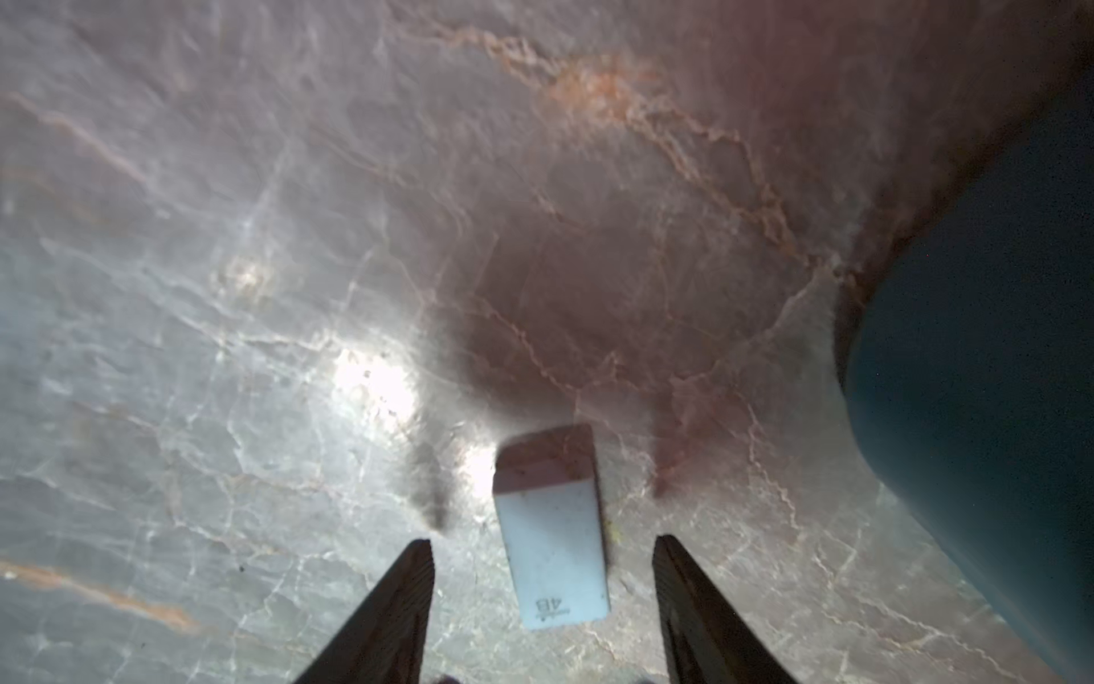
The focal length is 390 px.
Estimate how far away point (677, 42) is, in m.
0.071
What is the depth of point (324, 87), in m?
0.070
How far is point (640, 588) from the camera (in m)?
0.117
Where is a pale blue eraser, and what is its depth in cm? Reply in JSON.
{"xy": [545, 476], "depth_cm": 9.3}
